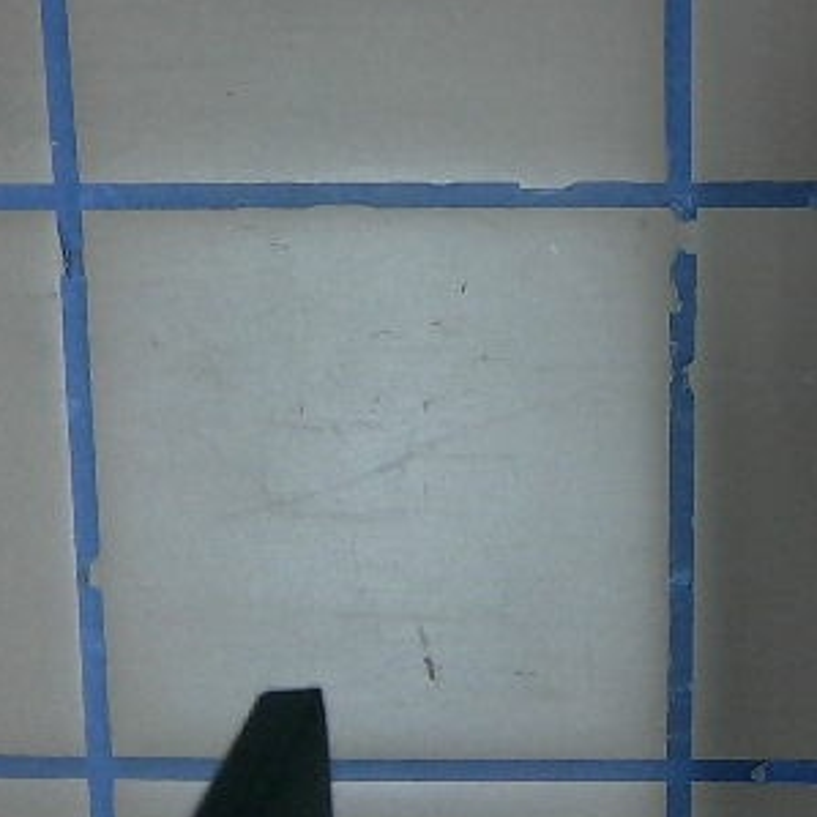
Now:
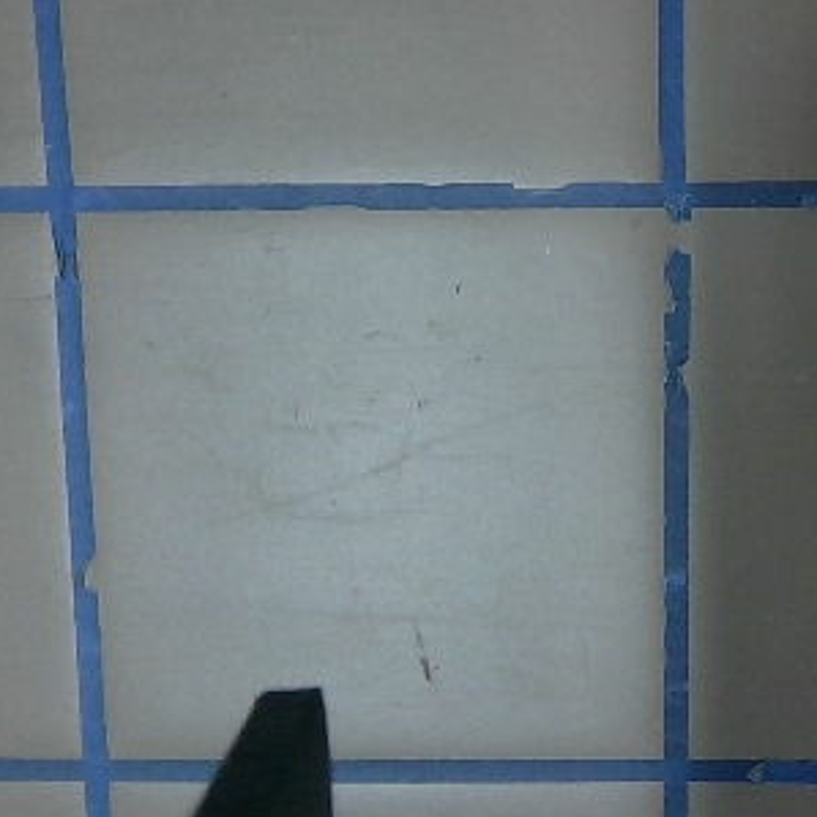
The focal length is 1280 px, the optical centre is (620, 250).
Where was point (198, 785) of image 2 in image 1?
[199, 784]
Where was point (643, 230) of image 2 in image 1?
[649, 230]
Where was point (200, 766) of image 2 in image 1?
[203, 764]
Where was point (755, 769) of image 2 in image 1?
[759, 769]
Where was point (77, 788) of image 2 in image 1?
[80, 785]
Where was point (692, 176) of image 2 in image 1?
[698, 176]
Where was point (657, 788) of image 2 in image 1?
[659, 788]
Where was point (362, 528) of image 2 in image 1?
[366, 527]
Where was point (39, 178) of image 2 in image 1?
[45, 176]
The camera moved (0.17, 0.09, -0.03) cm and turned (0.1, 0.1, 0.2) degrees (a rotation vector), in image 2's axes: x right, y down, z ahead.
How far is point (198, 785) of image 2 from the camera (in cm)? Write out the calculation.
In image 1: (199, 784)
Lens distortion: small
With the camera's turn undone = (199, 784) rotated by (-0.1, -0.1, -0.2) degrees = (198, 788)
Shift in y = 788 − 785 = 3 px, too small to triangulate
Depth ≈ 52.1 cm
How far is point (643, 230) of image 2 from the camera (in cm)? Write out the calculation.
In image 1: (649, 230)
Lens distortion: small
With the camera's turn undone = (649, 230) rotated by (-0.1, -0.1, -0.2) degrees = (647, 232)
Shift in x = 647 − 643 = 4 px, too small to triangulate
Depth ≈ 48.7 cm
